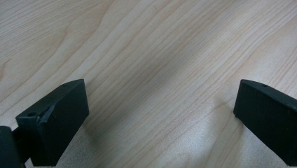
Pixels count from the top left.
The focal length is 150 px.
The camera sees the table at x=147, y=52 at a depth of 0.115 m.
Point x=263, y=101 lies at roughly 0.069 m from the camera.
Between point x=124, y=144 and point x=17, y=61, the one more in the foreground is point x=124, y=144.
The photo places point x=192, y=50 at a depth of 0.116 m.
